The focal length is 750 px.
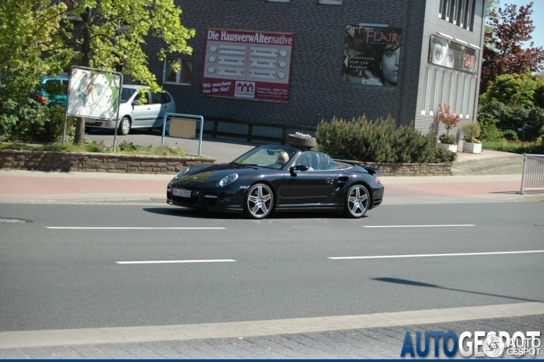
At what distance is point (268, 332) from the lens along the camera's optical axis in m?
6.37

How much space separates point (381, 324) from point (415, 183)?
1609 cm

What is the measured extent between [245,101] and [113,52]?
1314cm

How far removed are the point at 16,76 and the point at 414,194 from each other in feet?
35.5

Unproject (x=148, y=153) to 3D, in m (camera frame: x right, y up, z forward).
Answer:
(-3.16, 0.71, 19.31)

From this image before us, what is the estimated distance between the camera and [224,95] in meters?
32.2

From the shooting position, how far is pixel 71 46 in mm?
33625

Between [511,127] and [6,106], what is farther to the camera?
[511,127]

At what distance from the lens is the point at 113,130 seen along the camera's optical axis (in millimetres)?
26625

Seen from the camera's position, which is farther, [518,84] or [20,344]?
[518,84]

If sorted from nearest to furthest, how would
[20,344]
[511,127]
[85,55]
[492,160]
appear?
[20,344]
[85,55]
[492,160]
[511,127]

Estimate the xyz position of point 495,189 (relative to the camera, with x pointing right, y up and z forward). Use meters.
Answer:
(6.92, -0.25, 23.28)

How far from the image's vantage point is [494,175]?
2750cm

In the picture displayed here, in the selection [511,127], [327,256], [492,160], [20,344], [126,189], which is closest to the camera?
[20,344]

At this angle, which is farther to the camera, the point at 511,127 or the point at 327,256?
the point at 511,127

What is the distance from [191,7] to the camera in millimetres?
32656

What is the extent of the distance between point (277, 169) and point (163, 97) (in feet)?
50.2

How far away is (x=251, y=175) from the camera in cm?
1374

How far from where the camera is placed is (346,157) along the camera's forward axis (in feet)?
78.1

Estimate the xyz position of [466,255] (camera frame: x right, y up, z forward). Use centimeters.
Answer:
(304, -116, 1176)

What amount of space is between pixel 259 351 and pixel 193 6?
28.4m

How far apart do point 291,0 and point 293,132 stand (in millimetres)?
5562

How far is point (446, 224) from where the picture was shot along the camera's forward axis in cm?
1552
